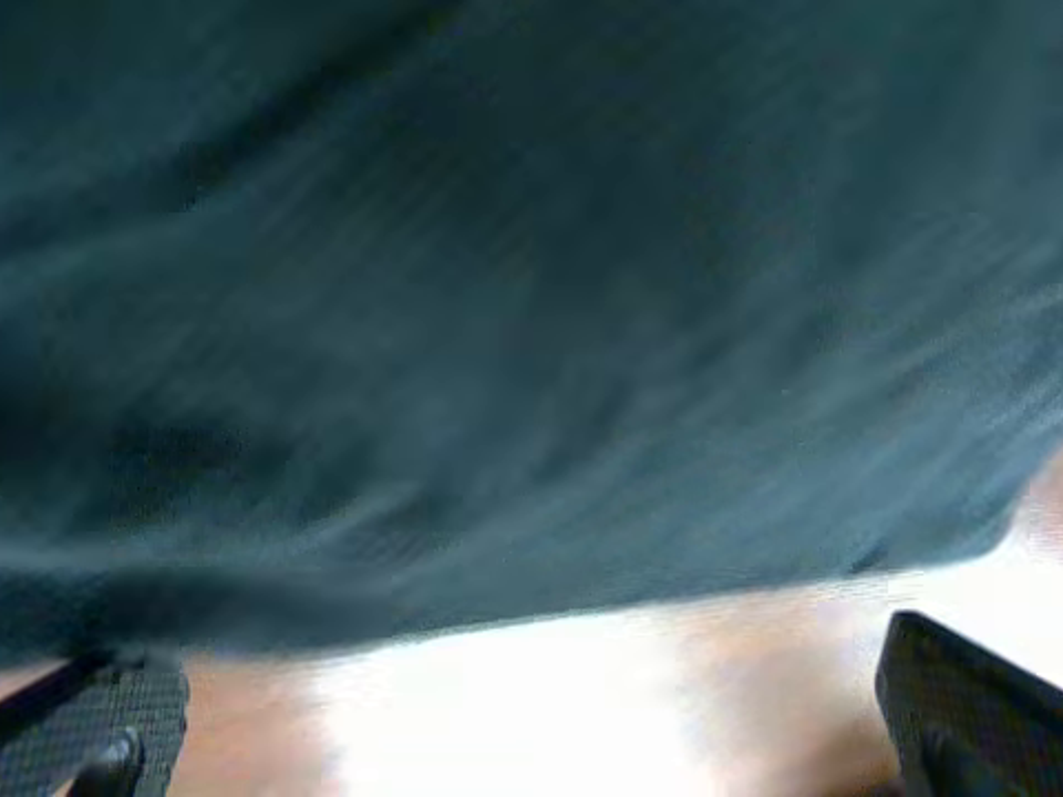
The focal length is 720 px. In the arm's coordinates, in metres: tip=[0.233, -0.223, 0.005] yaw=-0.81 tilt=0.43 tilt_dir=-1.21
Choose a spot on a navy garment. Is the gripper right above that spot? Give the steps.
Navy garment: at (393, 317)
Spot straight below the gripper: (478, 548)
Gap right in the image ~ -0.009 m
Gap up in the image ~ 0.043 m
Image right, in the arm's axes = (cos(yaw), sin(yaw)) = (cos(-0.81), sin(-0.81)) = (0.689, -0.724)
Image up, in the arm's axes = (-sin(yaw), cos(yaw)) = (0.724, 0.689)
Move = gap right * image right + gap up * image up = -0.009 * (0.689, -0.724) + 0.043 * (0.724, 0.689) = (0.025, 0.036) m
Goal = tip + move = (0.233, -0.223) + (0.025, 0.036) = (0.258, -0.187) m
Distance to move = sqrt(0.025**2 + 0.036**2) = 0.044 m
Lined up (within 0.02 m)? 0.044 >= 0.02, so no
